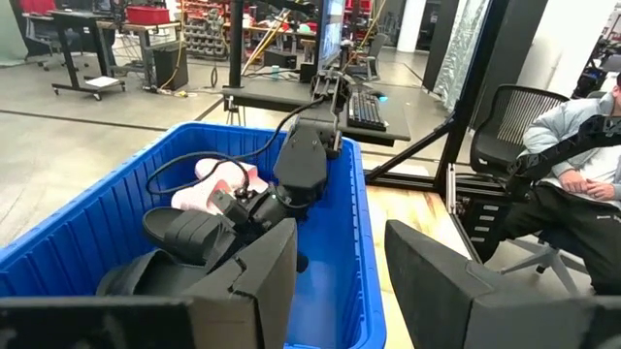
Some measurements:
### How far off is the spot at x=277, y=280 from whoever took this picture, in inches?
About 2.9 inches from the camera.

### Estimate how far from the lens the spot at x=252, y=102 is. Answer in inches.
Estimated at 49.5 inches.

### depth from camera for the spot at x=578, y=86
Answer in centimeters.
Approximately 327.3 centimeters.

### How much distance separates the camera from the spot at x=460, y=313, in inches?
The spot at x=460, y=313 sits about 2.4 inches away.

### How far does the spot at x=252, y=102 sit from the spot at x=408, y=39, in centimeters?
I'd say 475.2 centimeters.

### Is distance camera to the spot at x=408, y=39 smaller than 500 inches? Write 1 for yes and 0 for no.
1

